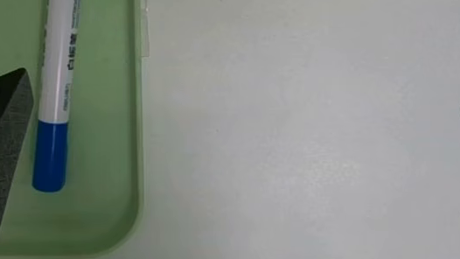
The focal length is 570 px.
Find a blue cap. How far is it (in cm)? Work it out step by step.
Location: (50, 165)
Opposite edges: (48, 192), (54, 123)
Apparent size = √((54 − 48)² + (192 − 123)²) = 69 px
Physical size ≈ 3.8 cm
Depth = focal length × physical size / apparent size = 570 × 3.8 / 69 = 31.4 cm
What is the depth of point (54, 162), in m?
0.30
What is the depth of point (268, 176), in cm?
32.2
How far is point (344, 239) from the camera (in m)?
0.34
